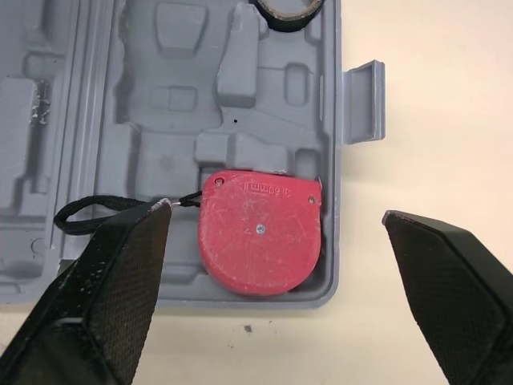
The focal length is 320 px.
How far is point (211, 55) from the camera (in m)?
0.167
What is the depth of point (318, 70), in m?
0.170
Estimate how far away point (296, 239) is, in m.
0.149
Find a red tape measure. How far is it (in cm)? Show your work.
Pixel: (264, 243)
Edges: (199, 230), (321, 237)
Span in pixels = √((321 - 199)² + (237 - 230)²) = 122 px
Real span ≈ 5.8 cm
Depth = focal length · real span / span in pixels = 320 · 5.8 / 122 = 15.2 cm
